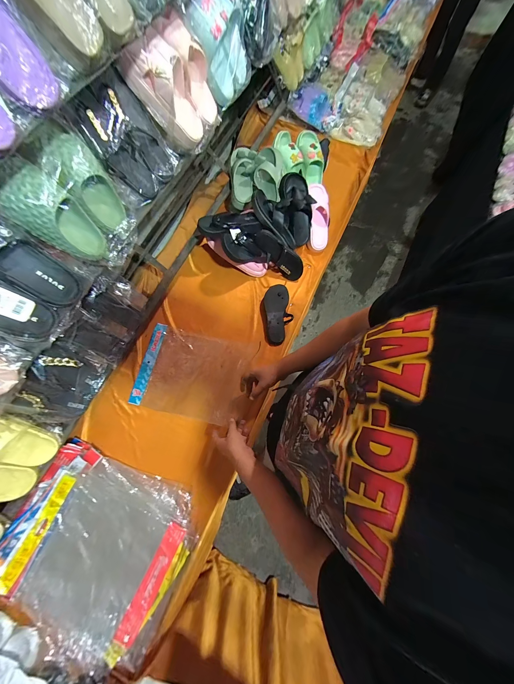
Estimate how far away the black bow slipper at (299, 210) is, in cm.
86.3
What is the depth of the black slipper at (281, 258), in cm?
88.0
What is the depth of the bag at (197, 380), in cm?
82.0
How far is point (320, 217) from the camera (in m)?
0.892
